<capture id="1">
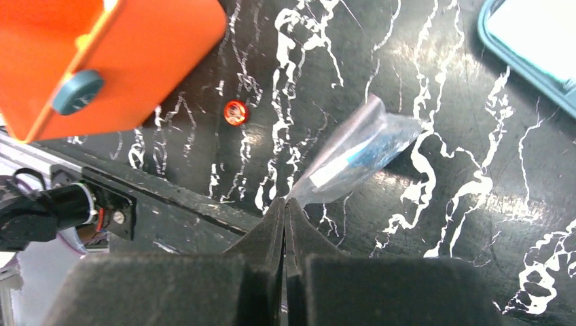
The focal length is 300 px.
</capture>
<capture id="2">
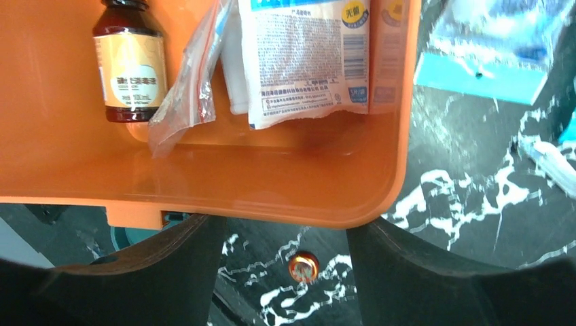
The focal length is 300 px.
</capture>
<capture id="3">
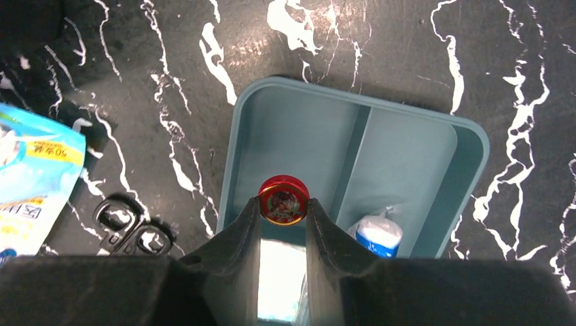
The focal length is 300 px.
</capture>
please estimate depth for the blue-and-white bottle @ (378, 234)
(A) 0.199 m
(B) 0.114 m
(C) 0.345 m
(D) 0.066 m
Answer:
A
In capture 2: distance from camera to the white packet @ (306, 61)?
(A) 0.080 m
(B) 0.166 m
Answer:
B
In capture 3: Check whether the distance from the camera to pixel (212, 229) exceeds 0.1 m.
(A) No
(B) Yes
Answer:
B
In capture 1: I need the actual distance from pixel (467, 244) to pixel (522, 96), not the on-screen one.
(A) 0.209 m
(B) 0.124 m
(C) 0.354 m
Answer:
B
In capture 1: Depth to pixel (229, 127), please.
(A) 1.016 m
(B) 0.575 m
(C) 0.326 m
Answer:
C
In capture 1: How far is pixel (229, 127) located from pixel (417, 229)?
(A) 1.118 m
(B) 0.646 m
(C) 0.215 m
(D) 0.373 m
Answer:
C
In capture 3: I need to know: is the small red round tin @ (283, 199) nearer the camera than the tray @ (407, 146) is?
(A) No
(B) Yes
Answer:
B
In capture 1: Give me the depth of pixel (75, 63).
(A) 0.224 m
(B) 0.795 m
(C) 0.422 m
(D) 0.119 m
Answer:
A
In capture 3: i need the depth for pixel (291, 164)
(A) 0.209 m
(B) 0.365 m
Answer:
A
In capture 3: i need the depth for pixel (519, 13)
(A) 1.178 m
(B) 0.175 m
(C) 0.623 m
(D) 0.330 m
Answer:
B
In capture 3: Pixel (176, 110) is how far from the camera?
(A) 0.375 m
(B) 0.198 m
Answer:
B
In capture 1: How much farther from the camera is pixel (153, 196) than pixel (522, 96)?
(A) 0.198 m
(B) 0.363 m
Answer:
A
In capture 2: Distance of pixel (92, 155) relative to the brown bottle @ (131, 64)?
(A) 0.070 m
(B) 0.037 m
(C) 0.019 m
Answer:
A
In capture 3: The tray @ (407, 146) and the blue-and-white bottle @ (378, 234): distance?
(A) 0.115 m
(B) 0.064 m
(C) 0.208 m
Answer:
B
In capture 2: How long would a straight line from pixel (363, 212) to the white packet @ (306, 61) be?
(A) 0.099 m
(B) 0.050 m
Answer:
A
